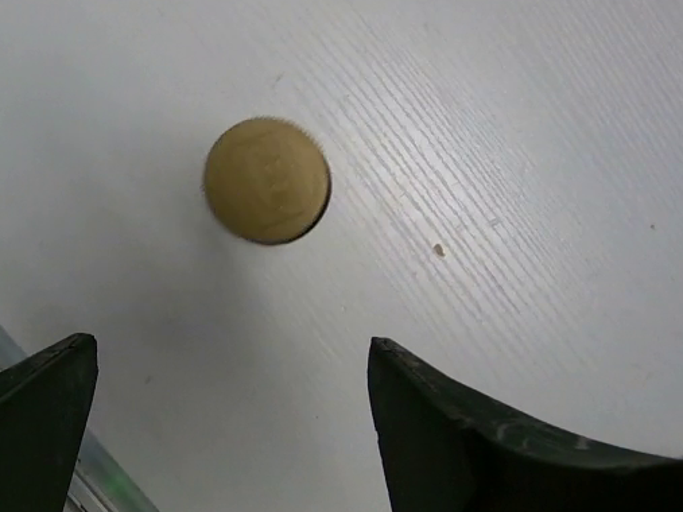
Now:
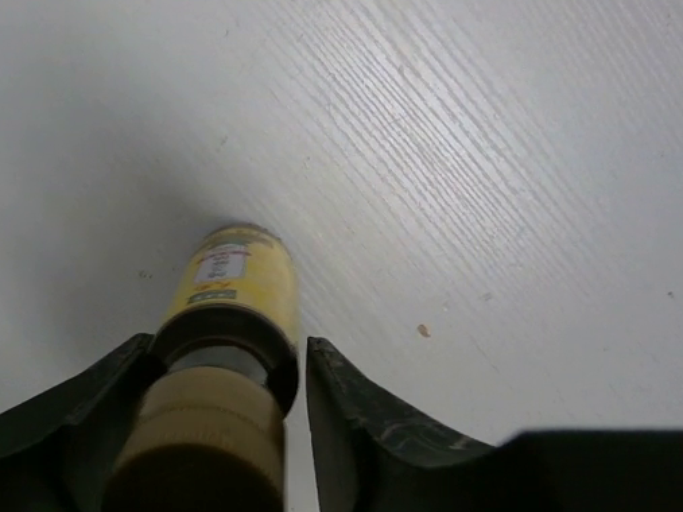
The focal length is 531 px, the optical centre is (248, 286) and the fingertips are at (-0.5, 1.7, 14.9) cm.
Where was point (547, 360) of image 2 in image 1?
[547, 282]
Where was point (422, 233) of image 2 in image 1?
[439, 163]
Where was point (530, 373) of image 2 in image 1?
[531, 294]
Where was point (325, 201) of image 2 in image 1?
[359, 132]
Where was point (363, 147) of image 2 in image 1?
[392, 88]
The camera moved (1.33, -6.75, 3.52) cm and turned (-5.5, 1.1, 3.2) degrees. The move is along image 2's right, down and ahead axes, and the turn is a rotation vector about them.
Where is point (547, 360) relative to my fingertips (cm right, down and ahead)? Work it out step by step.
In image 1: (547, 282)
Lens distortion: small
With the camera's turn undone = (547, 282) rotated by (5.5, -1.1, -3.2) degrees = (534, 215)
Parallax in y = 215 - 360 = -145 px
Pixels from centre = 215 - 286 = -71 px
Depth = (focal length · move down - pixels from centre · move ahead) / parallax = (531 · (-6.75) - (-71) · 3.52) / (-145) = (-3584.25 - (-249.92)) / (-145) = -3334.33 / (-145) = 23.0 cm
Right of the camera = (x - centre x) · depth / focal length = (547 - 248) · 23.0 / 531 = 13.0 cm
Down from the camera = (y - centre y) · depth / focal length = (360 - 286) · 23.0 / 531 = 3.2 cm
Offset = (right, down, depth) - fingertips = (13.0, 3.2, 23.0) - (-0.5, 1.7, 14.9) = (13.5, 1.5, 8.1) cm
Between the fingers? no
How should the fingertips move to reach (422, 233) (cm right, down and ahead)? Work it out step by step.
In image 1: (439, 163)
Lens distortion: small
With the camera's turn undone = (439, 163) rotated by (5.5, -1.1, -3.2) degrees = (424, 98)
Parallax in y = 98 - 233 = -135 px
Pixels from centre = 98 - 286 = -188 px
Depth = (focal length · move down - pixels from centre · move ahead) / parallax = (531 · (-6.75) - (-188) · 3.52) / (-135) = (-3584.25 - (-661.76)) / (-135) = -2922.49 / (-135) = 21.6 cm
Right of the camera = (x - centre x) · depth / focal length = (422 - 248) · 21.6 / 531 = 7.1 cm
Down from the camera = (y - centre y) · depth / focal length = (233 - 286) · 21.6 / 531 = -2.2 cm
Offset = (right, down, depth) - fingertips = (7.1, -2.2, 21.6) - (-0.5, 1.7, 14.9) = (7.6, -3.9, 6.7) cm
Between the fingers? no
